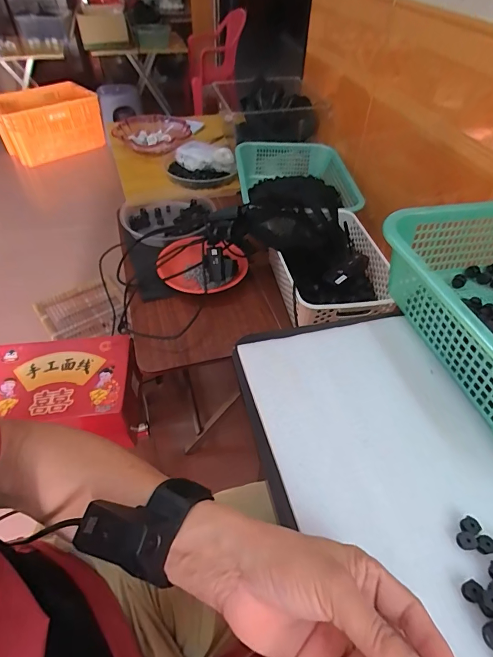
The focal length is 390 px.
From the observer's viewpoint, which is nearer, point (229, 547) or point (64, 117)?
point (229, 547)

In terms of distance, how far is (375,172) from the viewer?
1.121 meters

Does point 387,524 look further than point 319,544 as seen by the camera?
Yes

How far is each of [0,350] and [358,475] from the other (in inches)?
30.20

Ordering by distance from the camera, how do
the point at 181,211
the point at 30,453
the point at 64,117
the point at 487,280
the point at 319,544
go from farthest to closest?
the point at 64,117 > the point at 181,211 > the point at 487,280 > the point at 30,453 > the point at 319,544

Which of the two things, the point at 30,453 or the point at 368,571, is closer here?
the point at 368,571

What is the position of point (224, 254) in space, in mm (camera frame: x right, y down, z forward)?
(-48, -158, 828)

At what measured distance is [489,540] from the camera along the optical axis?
310 mm

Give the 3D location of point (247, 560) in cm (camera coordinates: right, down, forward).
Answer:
(0.1, 14.6, 24.3)

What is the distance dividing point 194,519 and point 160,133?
129.3 cm

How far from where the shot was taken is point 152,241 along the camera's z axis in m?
0.891

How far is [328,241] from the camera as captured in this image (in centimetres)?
72.5

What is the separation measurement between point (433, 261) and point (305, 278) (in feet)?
0.868

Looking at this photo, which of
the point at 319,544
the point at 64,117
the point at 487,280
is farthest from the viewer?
the point at 64,117

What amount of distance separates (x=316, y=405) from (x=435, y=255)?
0.963 ft

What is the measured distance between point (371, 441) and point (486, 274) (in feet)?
1.083

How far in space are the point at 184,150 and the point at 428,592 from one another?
1.193 metres

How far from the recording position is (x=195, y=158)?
116.9 centimetres

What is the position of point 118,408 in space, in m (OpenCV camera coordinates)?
(-0.239, 0.149, 0.719)

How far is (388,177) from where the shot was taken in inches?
43.69

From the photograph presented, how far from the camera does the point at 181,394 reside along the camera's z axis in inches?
47.14

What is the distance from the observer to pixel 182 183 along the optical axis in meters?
1.092

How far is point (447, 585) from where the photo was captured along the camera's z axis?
0.295 m
